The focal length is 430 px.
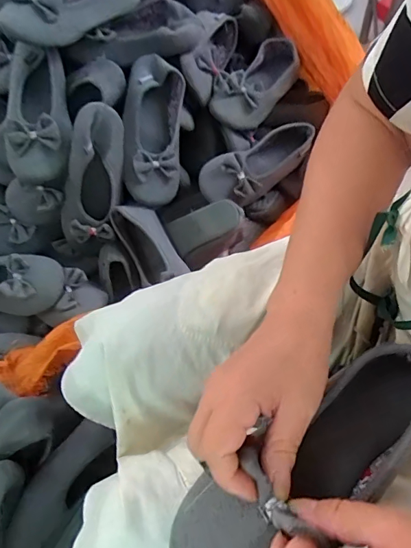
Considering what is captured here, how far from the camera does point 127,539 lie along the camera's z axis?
0.30 meters

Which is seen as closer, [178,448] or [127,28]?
[178,448]

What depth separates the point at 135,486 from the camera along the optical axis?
319 mm

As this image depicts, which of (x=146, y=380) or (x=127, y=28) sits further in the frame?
(x=127, y=28)

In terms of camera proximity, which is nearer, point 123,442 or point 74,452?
point 123,442

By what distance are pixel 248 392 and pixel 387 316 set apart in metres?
0.19

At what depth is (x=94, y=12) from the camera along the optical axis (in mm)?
728

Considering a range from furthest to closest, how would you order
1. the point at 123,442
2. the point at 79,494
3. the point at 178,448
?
the point at 79,494, the point at 123,442, the point at 178,448

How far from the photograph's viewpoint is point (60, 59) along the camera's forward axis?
72.9 centimetres

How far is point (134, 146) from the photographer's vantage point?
732 mm

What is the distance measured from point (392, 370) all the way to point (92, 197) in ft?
1.83

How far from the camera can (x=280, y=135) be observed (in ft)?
2.56

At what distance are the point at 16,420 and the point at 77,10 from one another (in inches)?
24.03

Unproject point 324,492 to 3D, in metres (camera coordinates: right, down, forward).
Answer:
(0.086, 0.158, 0.292)

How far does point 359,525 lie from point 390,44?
12.19 inches

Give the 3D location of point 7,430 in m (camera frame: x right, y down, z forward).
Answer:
(-0.245, 0.194, 0.530)

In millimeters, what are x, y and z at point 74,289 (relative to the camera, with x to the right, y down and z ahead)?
(-215, 28, 723)

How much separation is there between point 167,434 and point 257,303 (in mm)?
164

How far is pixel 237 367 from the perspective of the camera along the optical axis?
0.26 metres

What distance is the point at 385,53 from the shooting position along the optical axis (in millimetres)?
309

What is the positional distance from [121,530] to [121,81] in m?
0.67

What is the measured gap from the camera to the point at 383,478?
10.23 inches

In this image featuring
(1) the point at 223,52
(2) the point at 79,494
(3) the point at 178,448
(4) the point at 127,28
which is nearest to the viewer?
(3) the point at 178,448
